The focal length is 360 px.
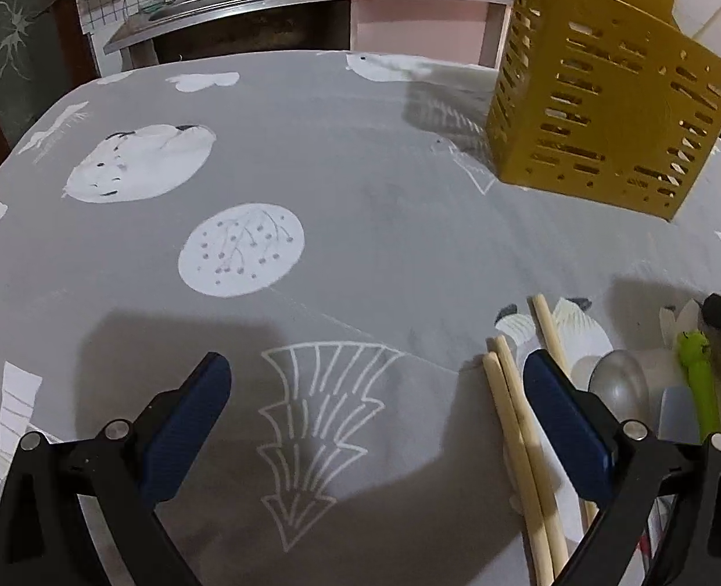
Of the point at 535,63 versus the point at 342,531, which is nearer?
the point at 342,531

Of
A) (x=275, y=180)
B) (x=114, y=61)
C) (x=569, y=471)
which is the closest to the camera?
(x=569, y=471)

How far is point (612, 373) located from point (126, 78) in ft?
1.60

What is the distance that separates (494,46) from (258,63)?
3.637 ft

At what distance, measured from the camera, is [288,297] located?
0.15 meters

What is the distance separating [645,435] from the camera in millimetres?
60

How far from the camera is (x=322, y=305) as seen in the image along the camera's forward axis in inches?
5.79

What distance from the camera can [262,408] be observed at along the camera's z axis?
4.81 inches

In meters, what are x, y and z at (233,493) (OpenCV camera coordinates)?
(-0.043, 0.069, 0.103)

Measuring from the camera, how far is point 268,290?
0.492ft

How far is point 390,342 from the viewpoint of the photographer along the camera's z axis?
13.9cm

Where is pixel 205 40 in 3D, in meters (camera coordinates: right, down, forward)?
(-0.396, -0.610, 0.666)

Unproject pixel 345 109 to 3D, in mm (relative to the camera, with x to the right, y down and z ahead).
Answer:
(-12, -134, 238)

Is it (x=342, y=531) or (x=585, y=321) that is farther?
(x=585, y=321)

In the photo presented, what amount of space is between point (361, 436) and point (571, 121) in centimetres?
19.0

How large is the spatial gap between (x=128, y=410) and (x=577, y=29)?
0.26 m

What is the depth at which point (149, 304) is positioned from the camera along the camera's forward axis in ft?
0.47

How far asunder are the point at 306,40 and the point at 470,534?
105.6 cm

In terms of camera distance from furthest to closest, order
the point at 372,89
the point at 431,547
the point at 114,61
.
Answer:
1. the point at 114,61
2. the point at 372,89
3. the point at 431,547

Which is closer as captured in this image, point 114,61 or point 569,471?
point 569,471

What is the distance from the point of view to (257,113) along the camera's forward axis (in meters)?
0.24

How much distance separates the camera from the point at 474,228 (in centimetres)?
17.5

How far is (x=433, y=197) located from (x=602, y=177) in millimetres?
116
